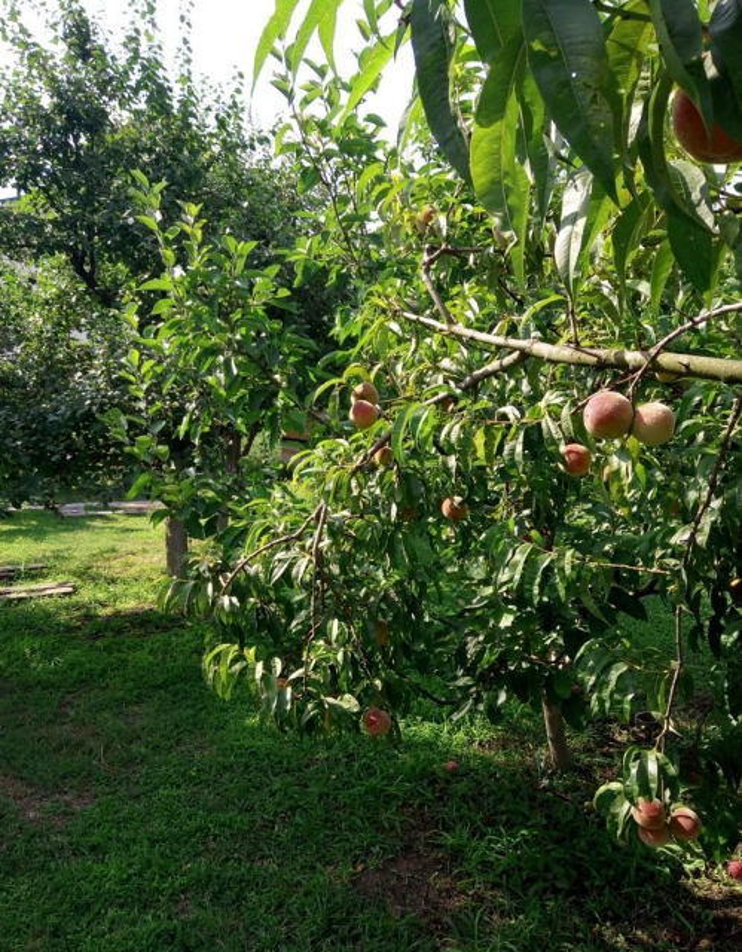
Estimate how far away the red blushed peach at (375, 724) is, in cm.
177.3
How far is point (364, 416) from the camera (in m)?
1.73
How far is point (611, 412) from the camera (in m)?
1.06
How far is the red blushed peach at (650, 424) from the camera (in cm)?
108.7
